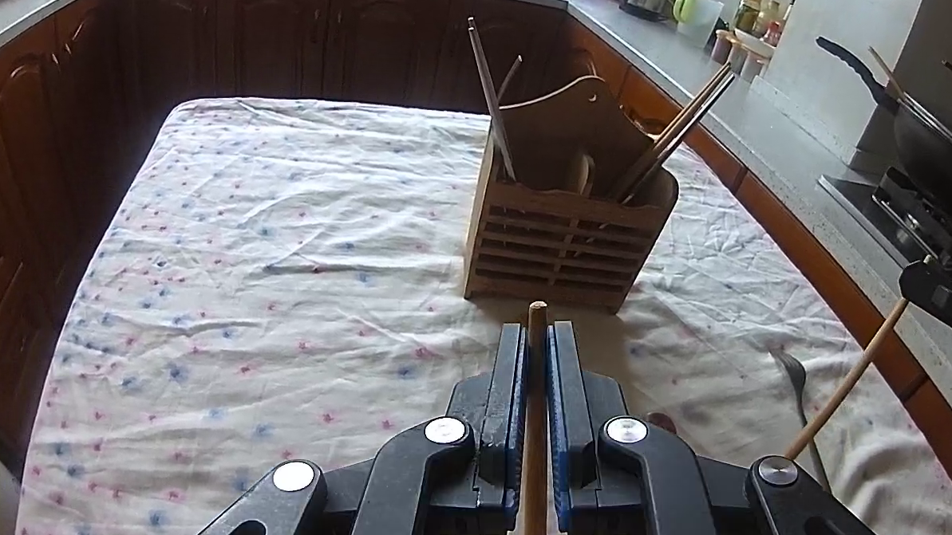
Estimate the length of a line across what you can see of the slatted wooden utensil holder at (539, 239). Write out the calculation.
Physical size ≈ 19.1 cm
Opposite edges: (563, 303), (585, 76)
Size in pixels = √((585 − 563)² + (303 − 76)²) = 228 px
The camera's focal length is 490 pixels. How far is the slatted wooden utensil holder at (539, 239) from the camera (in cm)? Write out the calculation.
Distance from the camera = focal length × physical size ÷ size in pixels = 490 × 19.1 ÷ 228 = 41.0 cm
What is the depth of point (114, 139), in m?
1.147
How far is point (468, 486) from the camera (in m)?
0.072
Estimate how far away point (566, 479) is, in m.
0.071
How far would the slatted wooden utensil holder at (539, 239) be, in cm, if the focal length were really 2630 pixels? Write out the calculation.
Distance from the camera = focal length × physical size ÷ size in pixels = 2630 × 19.1 ÷ 228 = 220.3 cm
